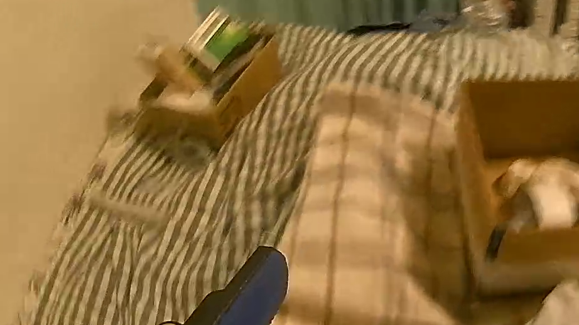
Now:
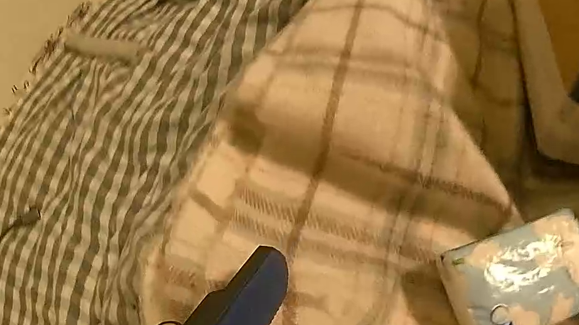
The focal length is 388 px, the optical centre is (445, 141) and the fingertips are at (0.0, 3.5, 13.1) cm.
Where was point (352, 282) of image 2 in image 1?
out of view
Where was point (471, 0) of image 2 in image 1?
[418, 174]
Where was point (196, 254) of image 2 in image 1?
out of view
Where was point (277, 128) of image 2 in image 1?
[297, 303]
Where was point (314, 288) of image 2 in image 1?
out of view
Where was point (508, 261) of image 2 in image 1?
out of view
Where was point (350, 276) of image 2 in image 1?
out of view
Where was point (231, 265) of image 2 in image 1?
out of view
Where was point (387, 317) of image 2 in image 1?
out of view
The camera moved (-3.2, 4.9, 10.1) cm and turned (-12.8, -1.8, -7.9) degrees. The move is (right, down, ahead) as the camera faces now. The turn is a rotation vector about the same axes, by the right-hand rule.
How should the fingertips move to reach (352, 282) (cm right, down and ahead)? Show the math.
In image 1: out of view, so can't triangulate
Depth by eye ≈ 15.2 cm
Right of the camera ≈ -3.9 cm
Down from the camera ≈ 6.0 cm
Offset = (right, down, depth) - fingertips = (-3.9, 6.0, 15.2) - (0.0, 3.5, 13.1) = (-3.9, 2.5, 2.1) cm
Would closing now pinch that exact spot? no
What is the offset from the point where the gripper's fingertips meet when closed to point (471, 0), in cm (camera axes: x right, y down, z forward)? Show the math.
In image 1: (418, 174)
Lens distortion: too large to triangulate
Depth by eye ≈ 27.8 cm
Right of the camera ≈ 2.0 cm
Down from the camera ≈ -10.6 cm
Offset = (right, down, depth) - fingertips = (2.0, -10.6, 27.8) - (0.0, 3.5, 13.1) = (2.0, -14.1, 14.7) cm
Would closing now pinch that exact spot? no
